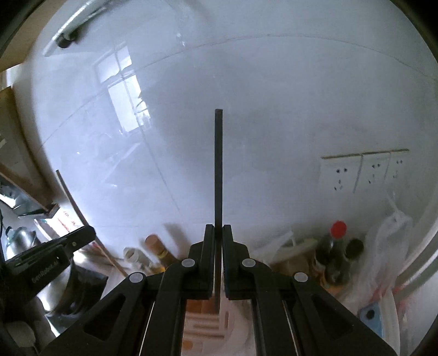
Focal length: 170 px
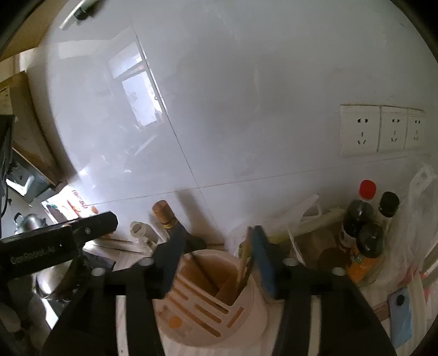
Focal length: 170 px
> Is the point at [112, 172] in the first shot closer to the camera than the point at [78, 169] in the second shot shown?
yes
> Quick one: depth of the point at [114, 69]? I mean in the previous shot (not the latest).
~16.3 centimetres
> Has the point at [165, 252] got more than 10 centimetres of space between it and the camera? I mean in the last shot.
no
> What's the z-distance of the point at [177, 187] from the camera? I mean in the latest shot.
~32.2 centimetres
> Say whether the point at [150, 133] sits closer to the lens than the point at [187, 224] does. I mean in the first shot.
yes
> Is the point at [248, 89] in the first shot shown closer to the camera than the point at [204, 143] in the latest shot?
yes
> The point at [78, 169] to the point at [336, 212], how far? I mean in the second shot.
~62.7 centimetres
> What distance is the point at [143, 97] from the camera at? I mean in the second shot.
~21.9 centimetres
